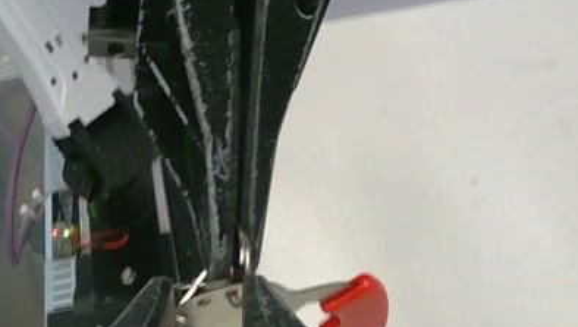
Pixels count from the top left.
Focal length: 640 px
> For the spot at pixel (x=575, y=192) and the spot at pixel (x=211, y=107), how much farther from the camera is the first? (Unit: mm)
481
> Work out how much farther the spot at pixel (x=547, y=148) lies from the camera than the spot at pixel (x=141, y=248) does. (Unit: mm)
92
> the depth at the spot at pixel (x=418, y=162)? (Unit: mm)
683
> Depth of the spot at pixel (x=511, y=116) from the viewer? (Unit: mm)
727
> Where along the depth axis is the spot at pixel (x=19, y=154), counting from the camera? (Unit: mm)
687
